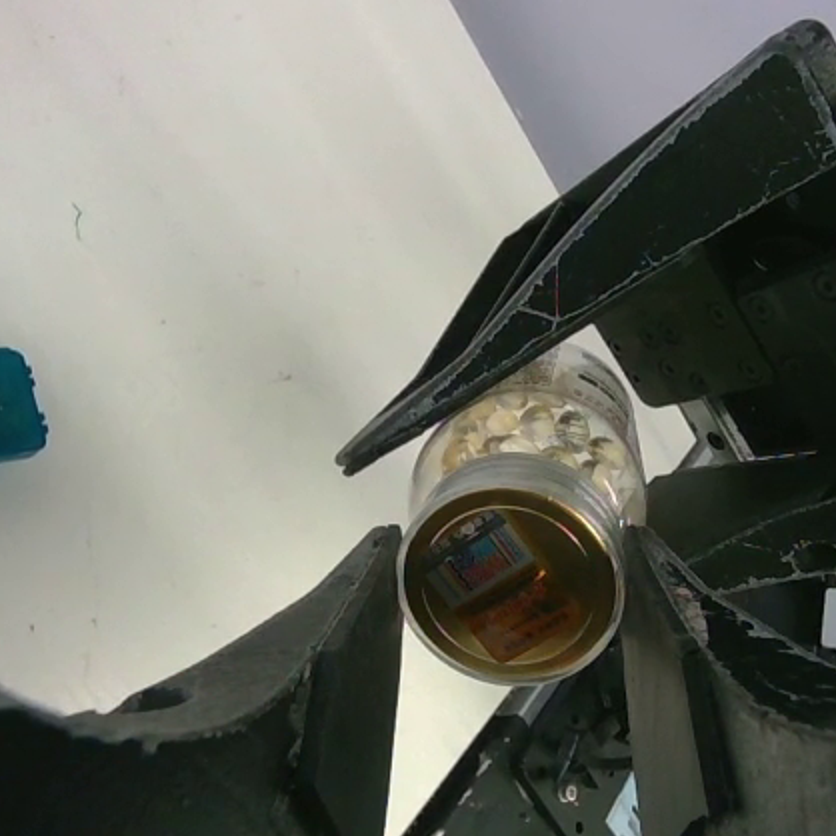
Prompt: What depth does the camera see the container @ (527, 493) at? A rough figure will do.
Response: 126 mm

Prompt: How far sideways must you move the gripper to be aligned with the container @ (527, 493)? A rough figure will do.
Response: 3 mm right

